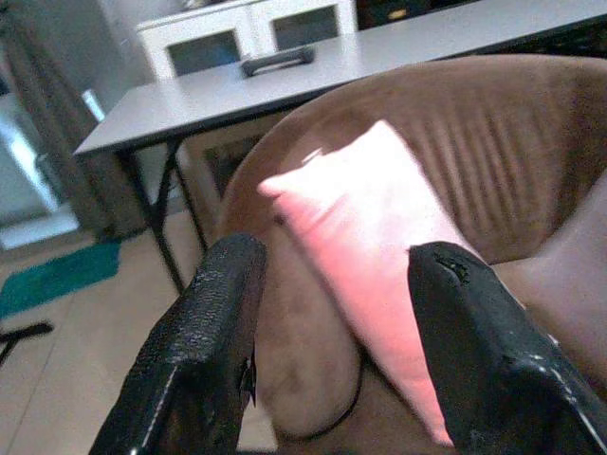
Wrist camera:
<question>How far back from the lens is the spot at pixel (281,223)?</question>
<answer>It's about 50.4 centimetres away.</answer>
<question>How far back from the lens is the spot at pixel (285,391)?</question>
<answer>It's about 46.4 centimetres away.</answer>
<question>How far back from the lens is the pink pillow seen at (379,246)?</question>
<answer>It's about 46.6 centimetres away.</answer>
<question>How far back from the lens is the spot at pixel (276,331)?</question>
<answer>It's about 46.2 centimetres away.</answer>
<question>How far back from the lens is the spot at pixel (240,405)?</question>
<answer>It's about 7.0 centimetres away.</answer>
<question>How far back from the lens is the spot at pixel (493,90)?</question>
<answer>It's about 67.5 centimetres away.</answer>
